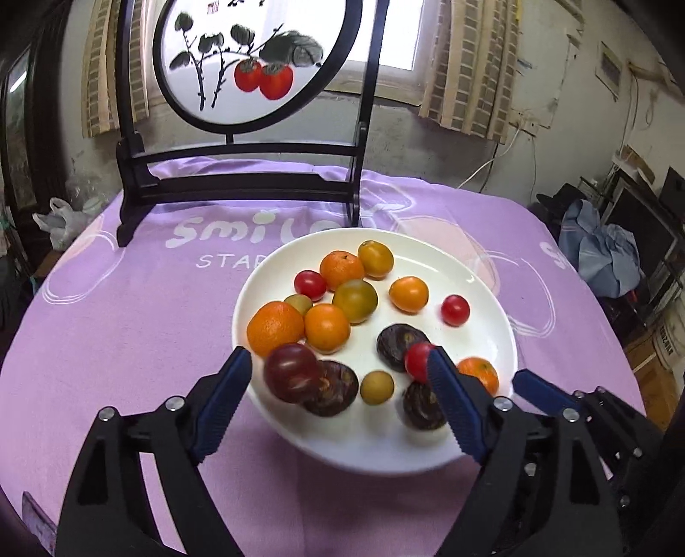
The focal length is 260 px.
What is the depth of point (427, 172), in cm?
95.8
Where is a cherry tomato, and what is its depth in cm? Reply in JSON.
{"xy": [417, 354], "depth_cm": 17.3}
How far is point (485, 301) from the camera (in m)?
0.250
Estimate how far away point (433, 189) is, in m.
0.447
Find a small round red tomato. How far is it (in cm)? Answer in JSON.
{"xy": [310, 283], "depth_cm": 24.0}
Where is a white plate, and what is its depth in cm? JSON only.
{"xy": [369, 439], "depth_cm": 16.4}
